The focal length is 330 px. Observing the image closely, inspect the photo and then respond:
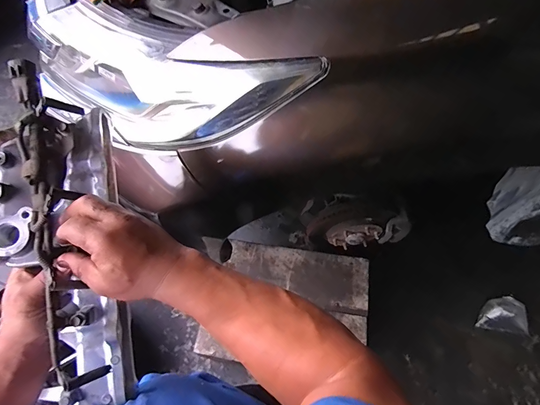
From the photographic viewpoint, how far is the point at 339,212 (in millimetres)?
1021

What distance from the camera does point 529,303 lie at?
1.346 meters

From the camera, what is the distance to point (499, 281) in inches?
54.94

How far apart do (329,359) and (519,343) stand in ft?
4.567

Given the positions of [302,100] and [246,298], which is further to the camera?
[302,100]

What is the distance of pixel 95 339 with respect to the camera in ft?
1.196

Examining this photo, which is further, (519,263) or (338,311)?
(519,263)

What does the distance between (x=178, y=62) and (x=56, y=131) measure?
20.1 centimetres

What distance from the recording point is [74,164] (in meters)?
0.394

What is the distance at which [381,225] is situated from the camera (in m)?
1.085

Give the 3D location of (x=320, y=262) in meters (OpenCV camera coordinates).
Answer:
(0.177, 0.210, 1.167)

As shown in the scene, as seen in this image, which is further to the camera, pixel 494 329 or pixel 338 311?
pixel 494 329

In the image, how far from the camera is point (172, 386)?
0.384 metres

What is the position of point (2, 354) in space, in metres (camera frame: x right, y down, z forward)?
(-0.283, 0.160, 0.344)

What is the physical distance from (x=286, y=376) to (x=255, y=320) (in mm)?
55

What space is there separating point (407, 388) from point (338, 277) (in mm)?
522

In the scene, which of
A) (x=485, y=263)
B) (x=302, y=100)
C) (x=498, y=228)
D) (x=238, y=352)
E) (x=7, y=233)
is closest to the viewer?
(x=238, y=352)

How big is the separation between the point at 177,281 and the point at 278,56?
0.314 meters

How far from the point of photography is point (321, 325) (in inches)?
12.38

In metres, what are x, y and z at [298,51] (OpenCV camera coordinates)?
(0.038, -0.199, 0.434)

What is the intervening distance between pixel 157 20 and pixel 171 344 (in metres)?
1.199

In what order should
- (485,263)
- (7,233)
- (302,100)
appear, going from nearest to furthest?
(7,233) < (302,100) < (485,263)

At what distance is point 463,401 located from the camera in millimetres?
1216
